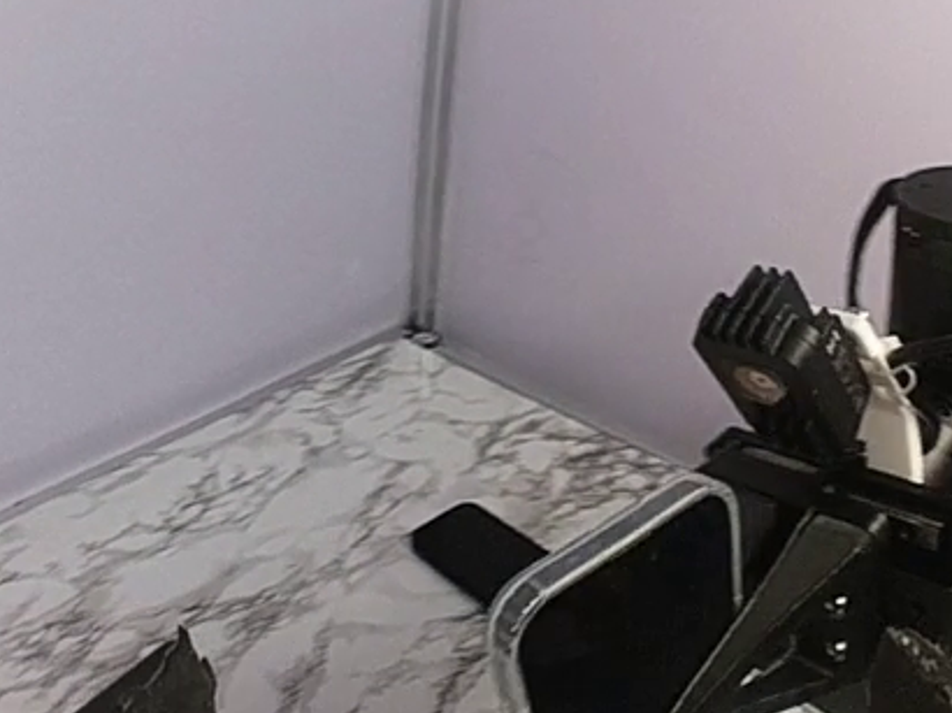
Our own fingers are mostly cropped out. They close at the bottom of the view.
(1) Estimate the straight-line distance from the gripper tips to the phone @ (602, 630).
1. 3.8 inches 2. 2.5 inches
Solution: 1.
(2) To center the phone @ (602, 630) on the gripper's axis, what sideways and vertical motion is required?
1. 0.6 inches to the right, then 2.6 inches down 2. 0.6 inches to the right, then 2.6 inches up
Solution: 1.
